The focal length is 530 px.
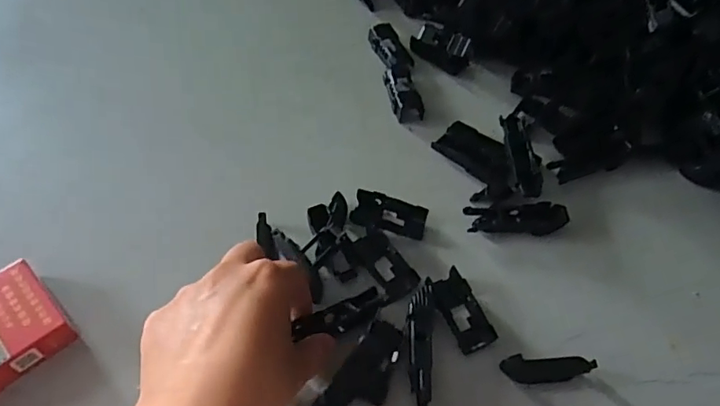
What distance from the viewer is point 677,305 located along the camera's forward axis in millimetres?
360

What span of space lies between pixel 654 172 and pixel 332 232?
272mm

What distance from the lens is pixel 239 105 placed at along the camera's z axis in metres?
0.472

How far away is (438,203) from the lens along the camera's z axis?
395mm

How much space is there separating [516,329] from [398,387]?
0.087 meters

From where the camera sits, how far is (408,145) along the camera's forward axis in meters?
0.427

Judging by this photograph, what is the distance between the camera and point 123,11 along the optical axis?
516 millimetres

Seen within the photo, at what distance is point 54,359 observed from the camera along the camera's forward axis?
31.0cm

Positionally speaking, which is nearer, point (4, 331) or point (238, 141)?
point (4, 331)

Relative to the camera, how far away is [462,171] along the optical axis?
41.0cm

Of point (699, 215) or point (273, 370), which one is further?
point (699, 215)

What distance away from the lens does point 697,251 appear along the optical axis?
0.388m

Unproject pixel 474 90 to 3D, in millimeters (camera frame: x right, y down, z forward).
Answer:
(102, -101, 473)

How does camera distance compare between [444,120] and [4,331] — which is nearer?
[4,331]

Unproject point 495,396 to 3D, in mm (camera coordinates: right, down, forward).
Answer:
(80, 115, 315)

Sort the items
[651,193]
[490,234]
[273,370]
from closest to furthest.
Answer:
[273,370], [490,234], [651,193]

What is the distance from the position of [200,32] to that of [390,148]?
23.5cm

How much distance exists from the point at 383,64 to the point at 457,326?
0.809ft

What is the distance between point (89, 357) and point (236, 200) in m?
0.149

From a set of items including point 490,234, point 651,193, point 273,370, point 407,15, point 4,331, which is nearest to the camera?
point 273,370

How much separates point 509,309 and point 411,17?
1.029 ft

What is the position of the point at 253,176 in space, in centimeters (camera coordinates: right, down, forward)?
(-8.6, -2.1, 42.8)

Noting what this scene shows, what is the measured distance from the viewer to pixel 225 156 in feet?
1.439
